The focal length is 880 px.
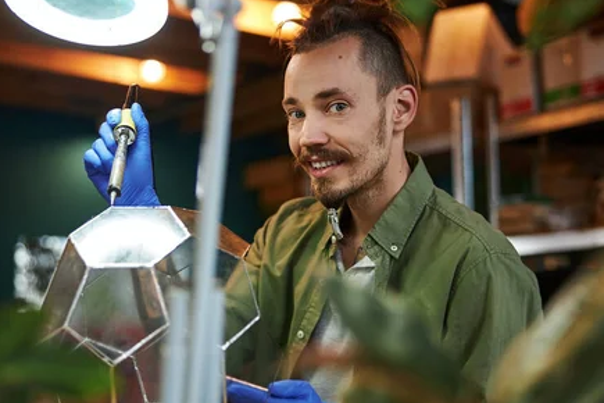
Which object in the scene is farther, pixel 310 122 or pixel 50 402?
pixel 310 122

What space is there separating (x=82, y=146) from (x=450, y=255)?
494cm

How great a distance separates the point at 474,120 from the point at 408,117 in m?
2.00

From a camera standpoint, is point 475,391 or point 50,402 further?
point 50,402

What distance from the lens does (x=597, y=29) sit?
10.6 ft

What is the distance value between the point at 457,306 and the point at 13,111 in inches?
198

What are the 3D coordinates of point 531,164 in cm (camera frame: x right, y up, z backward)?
(105, 17, -406)

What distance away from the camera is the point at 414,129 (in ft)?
12.9

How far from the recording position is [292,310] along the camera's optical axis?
179 cm

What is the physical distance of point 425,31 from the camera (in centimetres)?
362

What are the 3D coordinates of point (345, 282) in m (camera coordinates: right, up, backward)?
(0.02, -0.04, -0.39)

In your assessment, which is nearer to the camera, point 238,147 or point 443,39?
point 443,39

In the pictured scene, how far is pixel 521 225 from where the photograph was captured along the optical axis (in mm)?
3406

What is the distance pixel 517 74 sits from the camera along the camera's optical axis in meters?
3.58

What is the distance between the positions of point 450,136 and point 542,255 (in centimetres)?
67

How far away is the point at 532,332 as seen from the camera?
0.43 m

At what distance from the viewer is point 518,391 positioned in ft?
1.31

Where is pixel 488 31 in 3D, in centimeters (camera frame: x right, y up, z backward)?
(74, 67, -353)

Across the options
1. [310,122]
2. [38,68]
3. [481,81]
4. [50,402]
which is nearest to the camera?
[50,402]

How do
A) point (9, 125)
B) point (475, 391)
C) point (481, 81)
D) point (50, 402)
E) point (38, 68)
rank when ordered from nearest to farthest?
point (475, 391)
point (50, 402)
point (481, 81)
point (38, 68)
point (9, 125)

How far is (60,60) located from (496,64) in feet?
8.07

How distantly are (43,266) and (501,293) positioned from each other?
4.82m

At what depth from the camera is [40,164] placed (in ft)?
19.5
